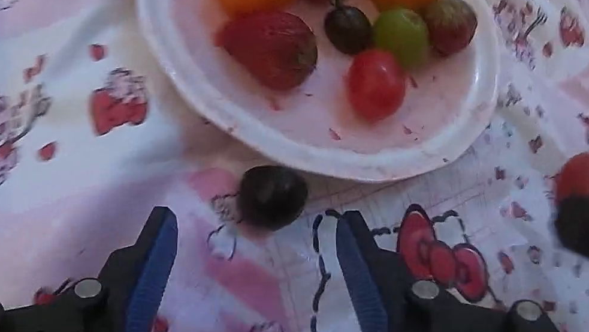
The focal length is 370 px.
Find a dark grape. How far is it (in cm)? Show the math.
Position in the image: (272, 198)
Edges: (237, 188), (304, 207)
Apparent size = sqrt((304 - 237)^2 + (207 - 188)^2) = 70 px
True size ≈ 2.6 cm
Distance = focal length * true size / apparent size = 370 * 2.6 / 70 = 13.7 cm
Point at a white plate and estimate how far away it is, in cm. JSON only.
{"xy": [481, 105], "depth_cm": 16.3}
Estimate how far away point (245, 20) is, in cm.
15.9
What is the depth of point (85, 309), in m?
0.067
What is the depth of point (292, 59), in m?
0.152
